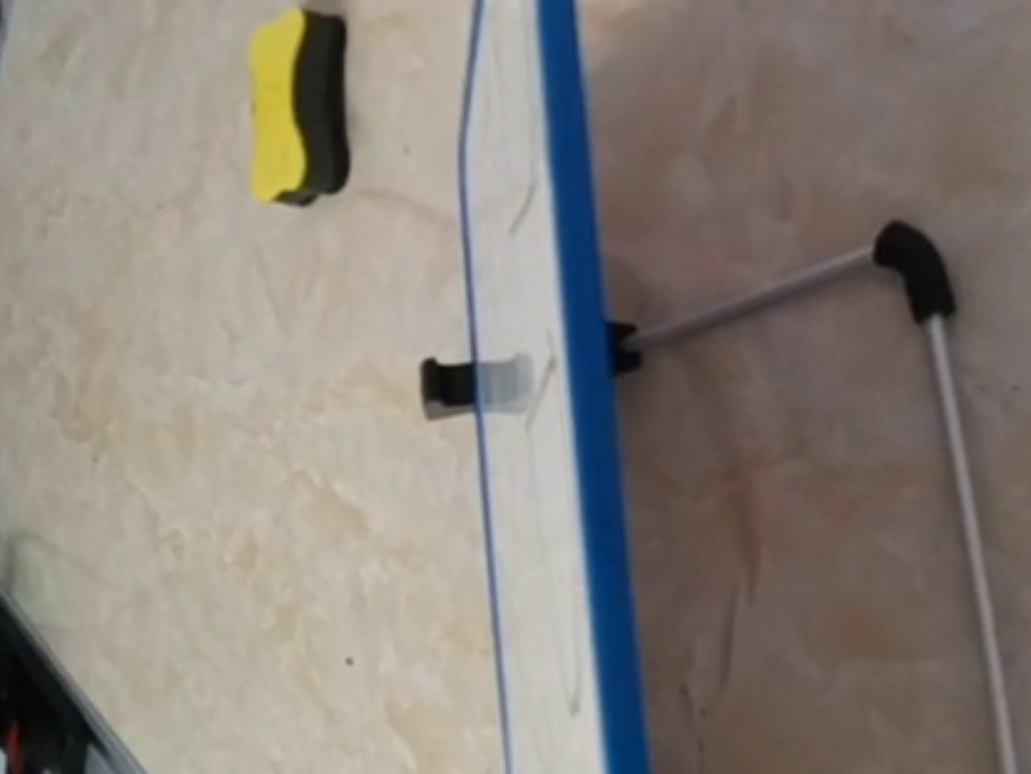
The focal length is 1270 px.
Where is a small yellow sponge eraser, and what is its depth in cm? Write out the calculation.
Pixel: (300, 51)
Endpoints: (296, 8), (300, 205)
Apparent size = √((300 − 296)² + (205 − 8)²) = 197 px
Actual size ≈ 7.3 cm
Depth = focal length × actual size / apparent size = 1270 × 7.3 / 197 = 47.1 cm
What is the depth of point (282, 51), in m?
0.454
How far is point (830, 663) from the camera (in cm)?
31.4
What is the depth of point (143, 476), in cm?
55.7
